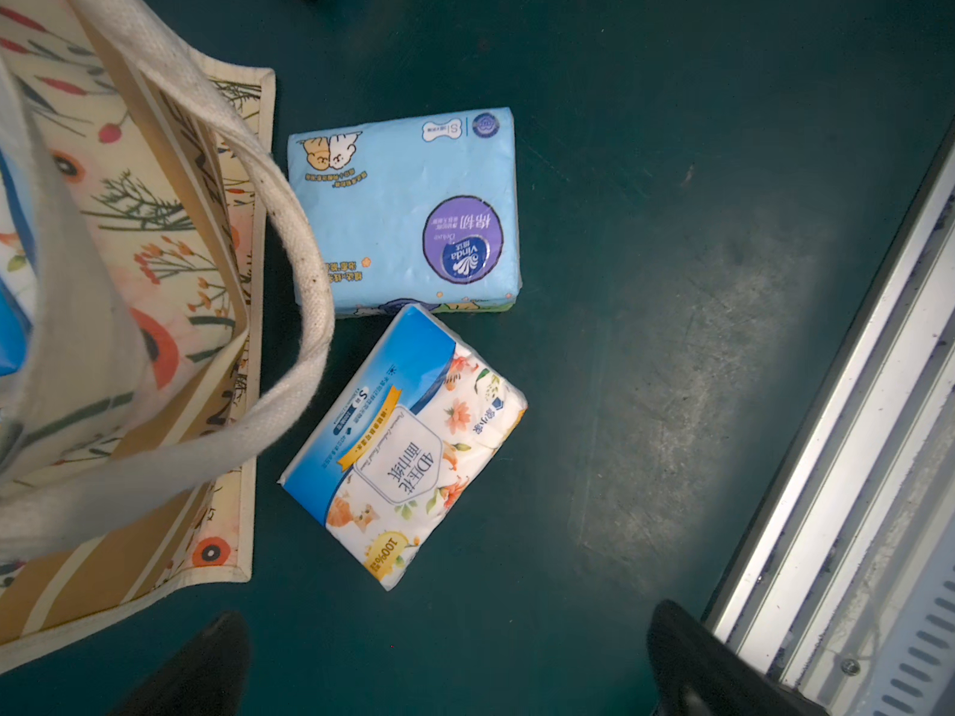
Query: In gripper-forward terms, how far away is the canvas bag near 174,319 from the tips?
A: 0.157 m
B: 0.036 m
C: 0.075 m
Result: C
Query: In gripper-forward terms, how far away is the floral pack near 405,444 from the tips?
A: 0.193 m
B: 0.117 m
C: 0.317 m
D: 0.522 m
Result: B
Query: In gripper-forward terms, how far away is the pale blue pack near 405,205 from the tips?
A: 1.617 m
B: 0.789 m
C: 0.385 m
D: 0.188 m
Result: D
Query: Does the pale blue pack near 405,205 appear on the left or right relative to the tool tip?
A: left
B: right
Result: A
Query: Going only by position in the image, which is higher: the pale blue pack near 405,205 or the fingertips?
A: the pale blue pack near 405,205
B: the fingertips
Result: A
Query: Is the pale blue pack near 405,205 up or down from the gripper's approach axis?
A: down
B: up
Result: B
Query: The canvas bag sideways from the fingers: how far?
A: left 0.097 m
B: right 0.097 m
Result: A
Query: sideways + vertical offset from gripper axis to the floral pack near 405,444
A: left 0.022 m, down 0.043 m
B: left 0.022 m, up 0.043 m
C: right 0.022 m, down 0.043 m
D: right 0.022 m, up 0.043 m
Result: A
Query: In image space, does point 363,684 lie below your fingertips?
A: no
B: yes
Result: B
